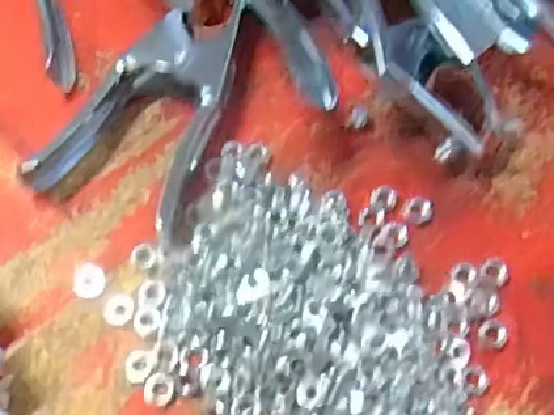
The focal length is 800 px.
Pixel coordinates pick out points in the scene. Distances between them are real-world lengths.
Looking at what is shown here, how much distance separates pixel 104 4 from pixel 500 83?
0.717ft

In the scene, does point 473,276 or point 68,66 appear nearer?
point 473,276

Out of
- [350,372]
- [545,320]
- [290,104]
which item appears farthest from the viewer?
[290,104]

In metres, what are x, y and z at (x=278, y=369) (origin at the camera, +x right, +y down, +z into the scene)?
(0.000, 0.069, 0.340)

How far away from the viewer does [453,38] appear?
1.206ft

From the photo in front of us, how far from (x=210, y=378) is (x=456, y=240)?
0.134 meters

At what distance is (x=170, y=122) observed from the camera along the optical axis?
1.331 feet

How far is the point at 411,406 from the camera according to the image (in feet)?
1.097

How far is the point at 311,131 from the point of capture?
1.334 ft

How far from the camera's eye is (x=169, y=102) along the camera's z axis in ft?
1.338

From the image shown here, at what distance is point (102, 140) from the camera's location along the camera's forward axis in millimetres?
402

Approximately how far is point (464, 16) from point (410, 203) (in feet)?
0.296

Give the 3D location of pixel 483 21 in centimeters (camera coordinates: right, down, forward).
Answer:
(9.6, -8.6, 37.7)

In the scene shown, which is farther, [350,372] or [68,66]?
[68,66]

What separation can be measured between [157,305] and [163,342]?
0.057 feet

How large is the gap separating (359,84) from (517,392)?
170mm

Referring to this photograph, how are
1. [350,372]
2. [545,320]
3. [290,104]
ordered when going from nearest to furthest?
[350,372], [545,320], [290,104]

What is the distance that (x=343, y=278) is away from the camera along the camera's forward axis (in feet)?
1.160

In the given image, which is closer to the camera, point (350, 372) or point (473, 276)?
point (350, 372)

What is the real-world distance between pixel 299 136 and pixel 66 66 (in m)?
0.129

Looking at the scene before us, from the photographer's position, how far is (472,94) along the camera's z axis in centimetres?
39.4

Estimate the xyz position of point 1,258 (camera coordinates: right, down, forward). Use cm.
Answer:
(-13.1, 2.4, 37.4)

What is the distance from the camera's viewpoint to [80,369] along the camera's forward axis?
1.160ft
